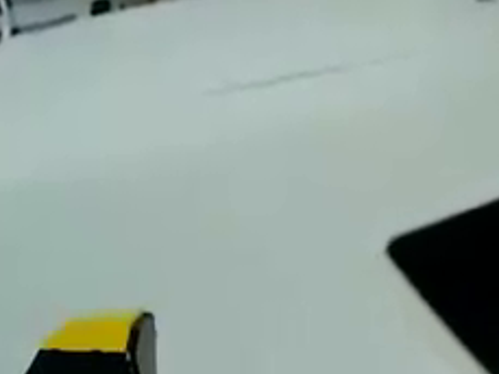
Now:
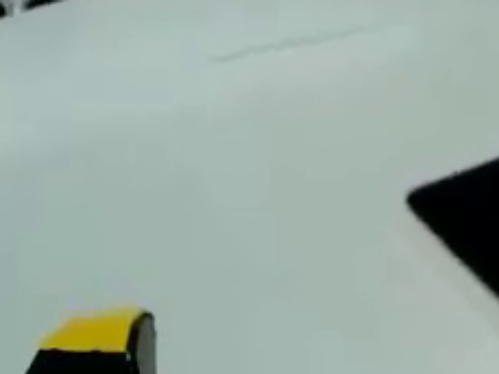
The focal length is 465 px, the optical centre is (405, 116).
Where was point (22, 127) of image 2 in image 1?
[22, 156]
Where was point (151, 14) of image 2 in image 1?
[154, 41]
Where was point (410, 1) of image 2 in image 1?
[411, 31]
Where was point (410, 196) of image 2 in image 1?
[391, 245]
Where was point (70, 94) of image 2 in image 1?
[70, 124]
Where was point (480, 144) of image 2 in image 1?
[468, 188]
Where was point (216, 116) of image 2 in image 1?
[209, 153]
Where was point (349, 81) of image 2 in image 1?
[342, 119]
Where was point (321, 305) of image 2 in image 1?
[296, 353]
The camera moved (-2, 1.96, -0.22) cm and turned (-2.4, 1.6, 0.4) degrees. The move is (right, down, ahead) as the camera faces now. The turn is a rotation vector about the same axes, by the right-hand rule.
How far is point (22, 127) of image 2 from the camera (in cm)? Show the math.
Same point in image 1: (22, 156)
Lens distortion: too large to triangulate
Depth ≈ 37.1 cm
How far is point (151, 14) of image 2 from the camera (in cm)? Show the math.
Same point in image 1: (154, 41)
Lens distortion: too large to triangulate
Depth ≈ 71.8 cm
